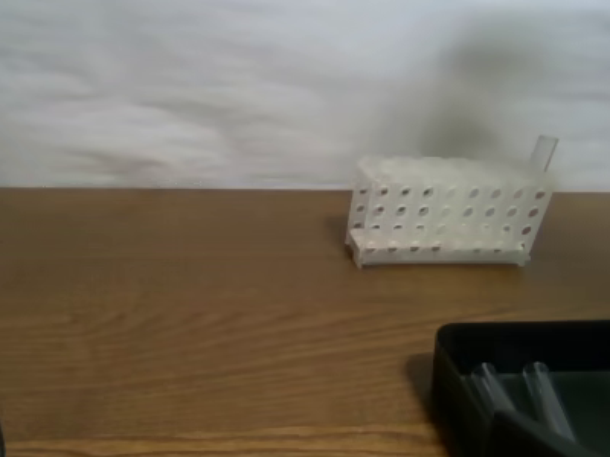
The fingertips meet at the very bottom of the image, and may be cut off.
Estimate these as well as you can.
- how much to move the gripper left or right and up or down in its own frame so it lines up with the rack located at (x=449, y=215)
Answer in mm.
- 175 mm to the right, 100 mm down
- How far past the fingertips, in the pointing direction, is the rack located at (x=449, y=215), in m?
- 0.378 m
